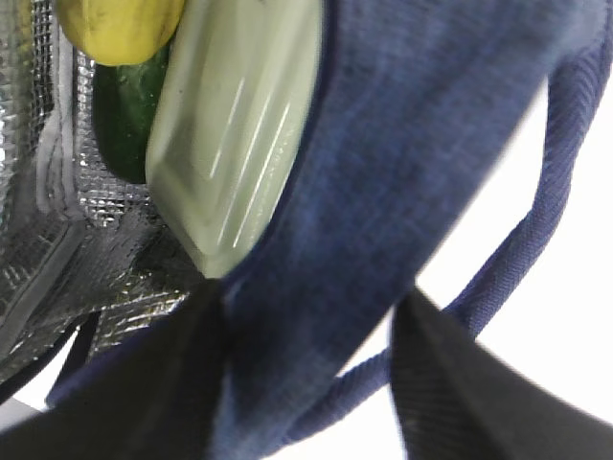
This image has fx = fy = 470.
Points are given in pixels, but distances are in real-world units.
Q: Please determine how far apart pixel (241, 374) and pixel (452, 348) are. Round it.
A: ~5 centimetres
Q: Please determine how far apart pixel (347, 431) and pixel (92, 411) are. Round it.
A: ~25 centimetres
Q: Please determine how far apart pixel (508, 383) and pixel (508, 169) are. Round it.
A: ~15 centimetres
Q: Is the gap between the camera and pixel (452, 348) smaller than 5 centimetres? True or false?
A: false
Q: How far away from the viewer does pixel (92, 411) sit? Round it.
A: About 7 centimetres.
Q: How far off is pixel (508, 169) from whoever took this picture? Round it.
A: It's about 21 centimetres away.
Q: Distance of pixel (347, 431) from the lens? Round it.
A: 28 centimetres from the camera.
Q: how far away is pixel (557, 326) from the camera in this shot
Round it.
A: The camera is 22 centimetres from pixel (557, 326).
